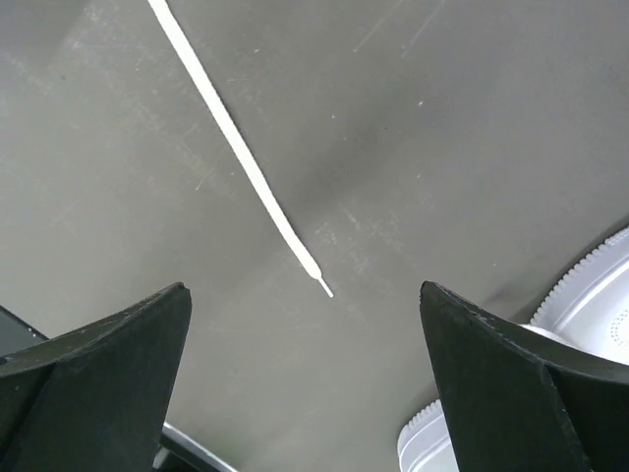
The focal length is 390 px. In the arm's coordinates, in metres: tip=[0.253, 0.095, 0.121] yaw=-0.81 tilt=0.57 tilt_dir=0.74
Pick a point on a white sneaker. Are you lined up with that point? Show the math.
White sneaker: pixel (582, 315)
Spot straight below the gripper: (304, 220)
Offset right in the image: about 0.176 m
Offset up in the image: about -0.052 m
Image right, in the arm's axes = (cos(yaw), sin(yaw)) = (cos(-0.81), sin(-0.81)) = (0.689, -0.724)
Image up, in the arm's axes = (-sin(yaw), cos(yaw)) = (0.724, 0.689)
Move = offset right * image right + offset up * image up = 0.176 * (0.689, -0.724) + (-0.052) * (0.724, 0.689) = (0.084, -0.163) m
Goal = tip + move = (0.253, 0.095) + (0.084, -0.163) = (0.337, -0.068) m
Distance to move = sqrt(0.084^2 + (-0.163)^2) = 0.183 m
Lined up (within 0.02 m)? 0.183 >= 0.02, so no
